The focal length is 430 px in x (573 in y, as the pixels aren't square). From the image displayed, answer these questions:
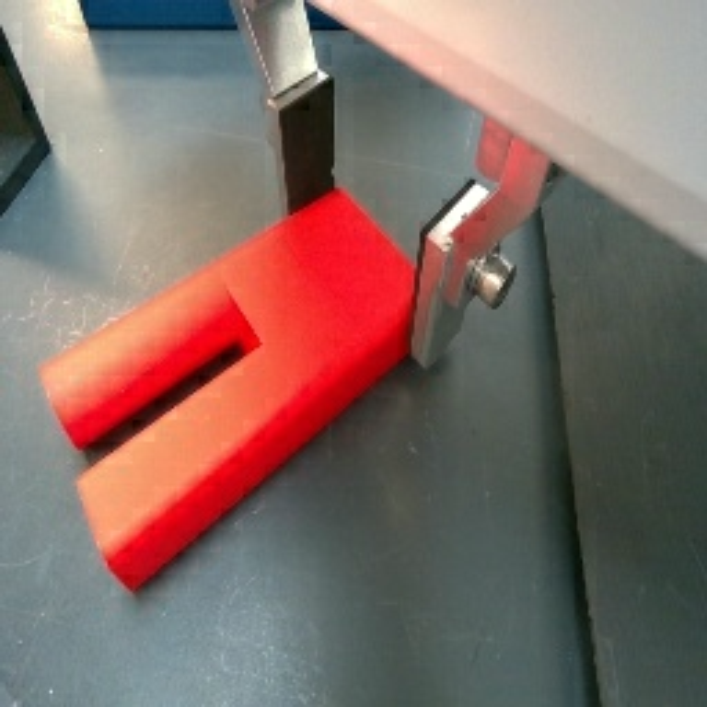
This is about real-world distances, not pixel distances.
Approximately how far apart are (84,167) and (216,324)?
0.313 feet

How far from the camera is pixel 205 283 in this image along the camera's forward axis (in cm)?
14.1

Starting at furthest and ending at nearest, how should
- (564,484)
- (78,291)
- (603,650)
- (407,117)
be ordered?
1. (407,117)
2. (78,291)
3. (564,484)
4. (603,650)

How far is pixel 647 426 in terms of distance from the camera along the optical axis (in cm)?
10.8

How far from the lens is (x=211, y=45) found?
0.767 feet

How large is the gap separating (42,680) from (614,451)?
0.144m

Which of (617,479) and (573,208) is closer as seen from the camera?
(617,479)

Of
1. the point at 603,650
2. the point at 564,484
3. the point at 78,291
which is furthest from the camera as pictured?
the point at 78,291

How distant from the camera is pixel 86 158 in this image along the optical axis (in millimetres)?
183

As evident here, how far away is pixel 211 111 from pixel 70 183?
66 mm

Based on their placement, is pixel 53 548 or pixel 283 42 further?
pixel 283 42

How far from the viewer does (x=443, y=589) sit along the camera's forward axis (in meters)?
0.109

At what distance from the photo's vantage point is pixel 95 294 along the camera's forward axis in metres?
0.149

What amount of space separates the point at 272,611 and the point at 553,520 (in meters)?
0.078

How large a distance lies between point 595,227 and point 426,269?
0.230 ft

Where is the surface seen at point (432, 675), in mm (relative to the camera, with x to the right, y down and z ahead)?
(20, 57, 100)

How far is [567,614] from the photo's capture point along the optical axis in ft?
0.354

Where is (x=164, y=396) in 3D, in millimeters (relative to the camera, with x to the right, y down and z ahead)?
(-59, 11, 141)

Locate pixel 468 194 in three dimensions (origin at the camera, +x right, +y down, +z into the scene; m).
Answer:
(0.034, -0.033, 0.119)

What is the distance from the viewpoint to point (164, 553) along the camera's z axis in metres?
0.109

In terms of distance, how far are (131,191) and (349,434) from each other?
0.121 meters

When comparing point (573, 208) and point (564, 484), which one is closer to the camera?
point (564, 484)

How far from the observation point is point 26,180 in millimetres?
174
